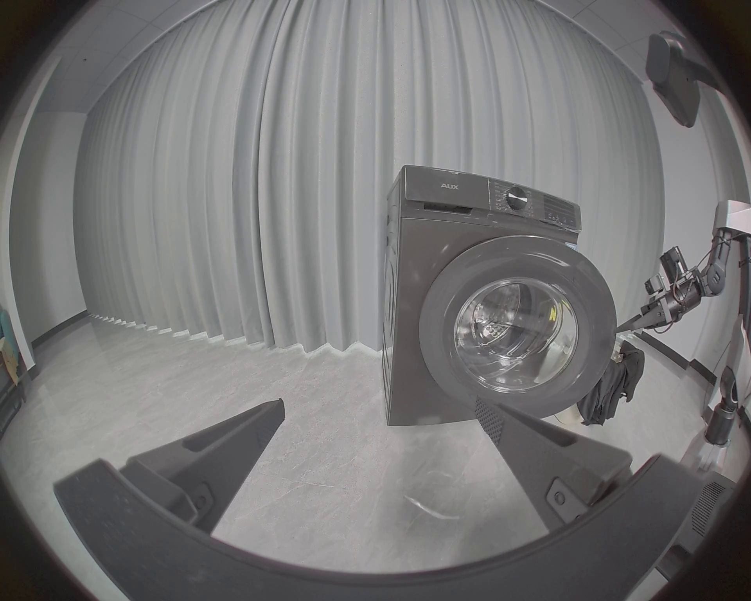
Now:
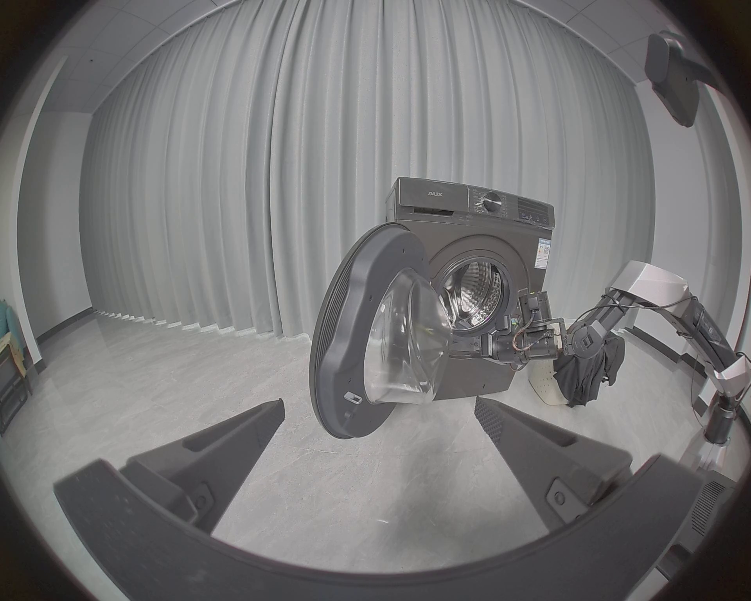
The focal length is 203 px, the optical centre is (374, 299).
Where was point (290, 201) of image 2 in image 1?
[282, 199]
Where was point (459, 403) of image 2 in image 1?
[468, 426]
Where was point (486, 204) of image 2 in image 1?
[509, 201]
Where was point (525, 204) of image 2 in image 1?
[552, 203]
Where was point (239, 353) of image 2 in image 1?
[229, 365]
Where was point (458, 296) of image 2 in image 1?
[468, 305]
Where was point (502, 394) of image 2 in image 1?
hidden
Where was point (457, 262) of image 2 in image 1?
[475, 270]
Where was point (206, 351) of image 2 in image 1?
[194, 362]
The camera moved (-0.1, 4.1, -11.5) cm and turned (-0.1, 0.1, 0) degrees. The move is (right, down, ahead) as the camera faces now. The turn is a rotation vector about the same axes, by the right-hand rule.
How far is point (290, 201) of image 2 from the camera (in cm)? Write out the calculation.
Same point in image 1: (282, 199)
Lens distortion: too large to triangulate
Estimated depth: about 103.2 cm
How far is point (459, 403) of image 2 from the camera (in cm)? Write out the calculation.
Same point in image 1: (468, 426)
Lens distortion: too large to triangulate
Estimated depth: about 80.3 cm
